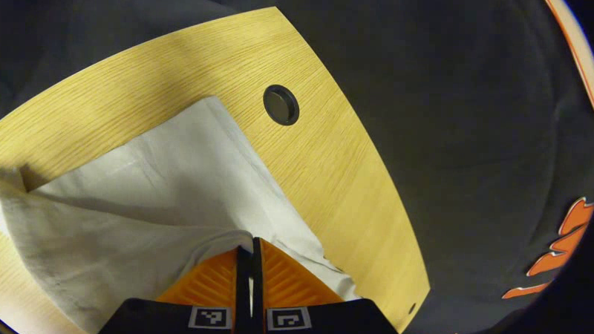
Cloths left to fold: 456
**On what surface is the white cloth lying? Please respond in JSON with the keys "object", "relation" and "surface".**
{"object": "white cloth", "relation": "on", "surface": "wooden tabletop"}

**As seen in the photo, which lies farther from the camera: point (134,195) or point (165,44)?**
That would be point (165,44).

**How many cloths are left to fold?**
456 cloths

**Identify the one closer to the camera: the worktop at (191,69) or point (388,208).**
The worktop at (191,69), by the look of it.

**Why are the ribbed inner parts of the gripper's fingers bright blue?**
The ribbed inner parts of the gripper's fingers are orange, not blue.

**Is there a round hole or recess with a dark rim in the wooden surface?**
Yes, there is.

